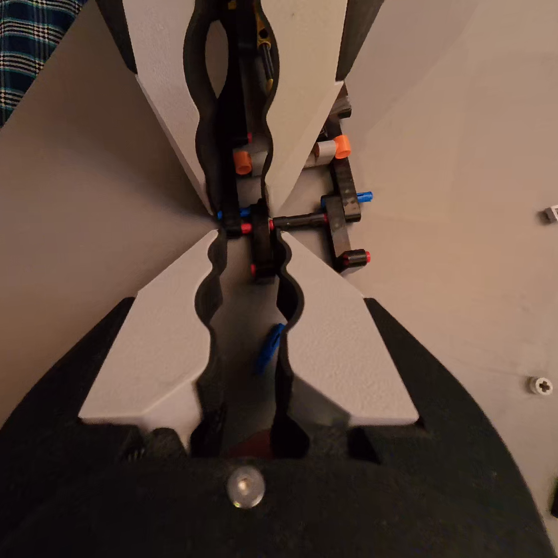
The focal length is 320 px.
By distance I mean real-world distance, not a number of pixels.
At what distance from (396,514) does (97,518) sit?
4.3cm

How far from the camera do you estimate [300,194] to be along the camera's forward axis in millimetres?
162

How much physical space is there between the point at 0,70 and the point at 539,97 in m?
0.295

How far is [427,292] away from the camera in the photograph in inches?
6.32

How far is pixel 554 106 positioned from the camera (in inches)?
7.46

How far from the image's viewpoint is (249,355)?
0.475 ft

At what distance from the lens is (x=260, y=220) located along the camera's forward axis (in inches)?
5.89

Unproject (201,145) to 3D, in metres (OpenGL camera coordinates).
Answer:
(-0.031, 0.053, -0.122)

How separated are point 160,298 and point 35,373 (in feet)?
0.292

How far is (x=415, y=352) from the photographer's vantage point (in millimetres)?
81

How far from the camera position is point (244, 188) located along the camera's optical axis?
0.159 metres

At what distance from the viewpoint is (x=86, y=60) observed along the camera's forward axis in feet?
0.529

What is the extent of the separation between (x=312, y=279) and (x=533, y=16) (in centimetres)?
23.4

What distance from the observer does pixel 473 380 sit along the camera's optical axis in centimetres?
15.5

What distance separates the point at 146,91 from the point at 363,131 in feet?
0.371

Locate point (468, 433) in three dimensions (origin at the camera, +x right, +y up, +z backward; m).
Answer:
(0.035, -0.029, -0.066)

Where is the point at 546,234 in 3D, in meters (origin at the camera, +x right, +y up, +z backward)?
(0.132, 0.023, -0.174)
